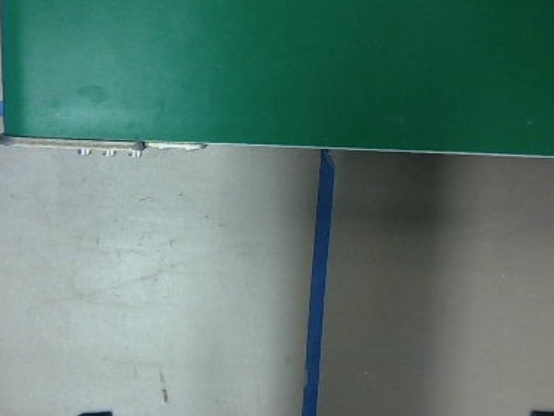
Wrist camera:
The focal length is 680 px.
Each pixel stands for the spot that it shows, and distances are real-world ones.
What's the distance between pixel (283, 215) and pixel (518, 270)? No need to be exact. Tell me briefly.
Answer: The Euclidean distance from pixel (283, 215) to pixel (518, 270) measures 16 cm.
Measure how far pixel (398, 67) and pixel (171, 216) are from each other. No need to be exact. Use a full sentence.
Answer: A string stretched from pixel (398, 67) to pixel (171, 216) would measure 18 cm.
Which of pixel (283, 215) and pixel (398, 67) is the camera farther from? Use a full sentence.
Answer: Between pixel (283, 215) and pixel (398, 67), the greater distance from the camera belongs to pixel (283, 215).
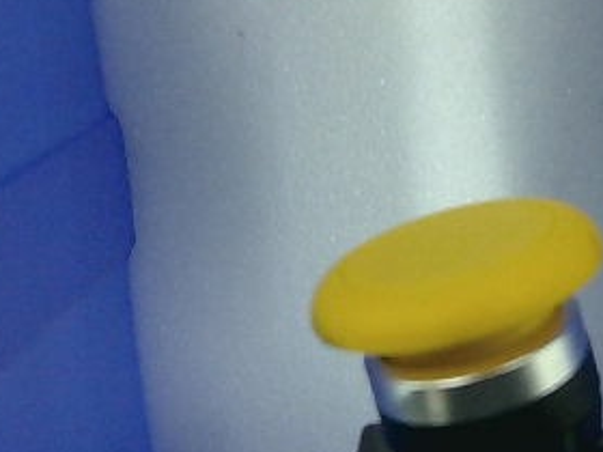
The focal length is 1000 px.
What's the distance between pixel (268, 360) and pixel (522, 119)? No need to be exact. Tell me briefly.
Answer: The Euclidean distance from pixel (268, 360) to pixel (522, 119) measures 9 cm.
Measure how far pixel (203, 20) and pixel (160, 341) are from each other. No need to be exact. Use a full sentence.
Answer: A string stretched from pixel (203, 20) to pixel (160, 341) would measure 8 cm.
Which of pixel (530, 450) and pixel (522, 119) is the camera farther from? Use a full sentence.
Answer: Between pixel (530, 450) and pixel (522, 119), the greater distance from the camera belongs to pixel (522, 119).
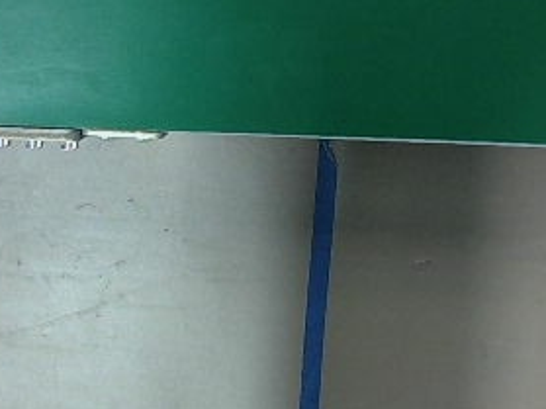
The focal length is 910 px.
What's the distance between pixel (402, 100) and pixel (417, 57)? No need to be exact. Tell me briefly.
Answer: The Euclidean distance from pixel (402, 100) to pixel (417, 57) measures 2 cm.
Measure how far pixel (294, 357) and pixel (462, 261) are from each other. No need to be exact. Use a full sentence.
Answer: A string stretched from pixel (294, 357) to pixel (462, 261) would measure 10 cm.
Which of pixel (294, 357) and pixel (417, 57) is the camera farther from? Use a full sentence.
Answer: Between pixel (294, 357) and pixel (417, 57), the greater distance from the camera belongs to pixel (294, 357).
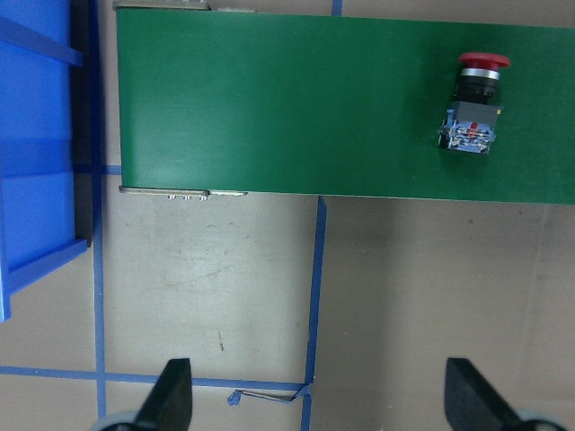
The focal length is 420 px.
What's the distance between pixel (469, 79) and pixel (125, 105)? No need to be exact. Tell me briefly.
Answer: The Euclidean distance from pixel (469, 79) to pixel (125, 105) measures 29 cm.
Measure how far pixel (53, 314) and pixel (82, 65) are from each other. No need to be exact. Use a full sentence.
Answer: A string stretched from pixel (53, 314) to pixel (82, 65) would measure 27 cm.
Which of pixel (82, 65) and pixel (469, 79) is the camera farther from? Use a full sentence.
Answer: Between pixel (82, 65) and pixel (469, 79), the greater distance from the camera belongs to pixel (82, 65).
